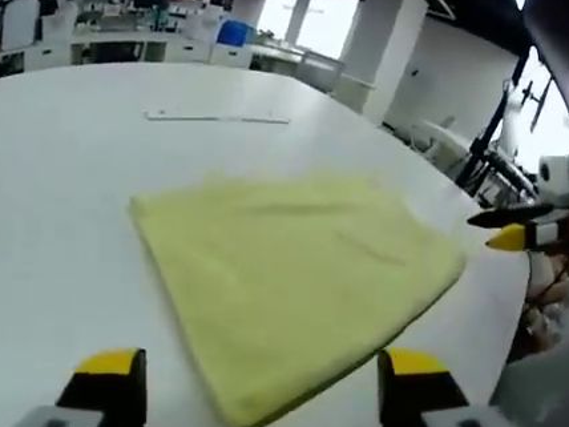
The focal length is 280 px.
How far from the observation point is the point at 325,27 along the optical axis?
4.992 metres

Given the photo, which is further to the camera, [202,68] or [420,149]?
[420,149]

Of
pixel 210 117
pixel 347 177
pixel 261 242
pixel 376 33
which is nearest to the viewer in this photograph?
pixel 261 242

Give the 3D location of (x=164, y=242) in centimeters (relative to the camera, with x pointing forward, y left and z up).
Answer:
(21.8, 10.0, -2.4)

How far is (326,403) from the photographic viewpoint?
0.153 metres

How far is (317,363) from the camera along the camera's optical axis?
0.175 m

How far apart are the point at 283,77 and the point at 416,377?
1.241m

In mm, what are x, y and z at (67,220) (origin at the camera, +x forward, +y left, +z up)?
(199, 197, -2)

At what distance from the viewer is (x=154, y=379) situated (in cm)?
13.2

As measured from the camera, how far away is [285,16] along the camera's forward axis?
5665mm

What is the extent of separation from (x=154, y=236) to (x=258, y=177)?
0.540 ft

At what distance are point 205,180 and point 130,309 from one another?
0.602 feet

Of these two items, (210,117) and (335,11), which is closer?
(210,117)

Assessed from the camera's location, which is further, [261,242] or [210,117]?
[210,117]

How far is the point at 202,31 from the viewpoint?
79.23 inches

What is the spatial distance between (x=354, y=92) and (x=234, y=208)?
4136 mm

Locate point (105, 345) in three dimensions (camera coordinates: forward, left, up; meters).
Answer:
(0.136, 0.112, -0.082)

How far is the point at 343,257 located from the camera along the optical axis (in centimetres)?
27.7

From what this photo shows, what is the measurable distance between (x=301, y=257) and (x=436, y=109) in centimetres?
511.4

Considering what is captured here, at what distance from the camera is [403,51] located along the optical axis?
3.778 m

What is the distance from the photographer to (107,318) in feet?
0.493

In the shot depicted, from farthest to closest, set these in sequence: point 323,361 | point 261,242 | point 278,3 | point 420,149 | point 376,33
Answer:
point 278,3, point 376,33, point 420,149, point 261,242, point 323,361

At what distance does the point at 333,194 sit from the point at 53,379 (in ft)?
1.176
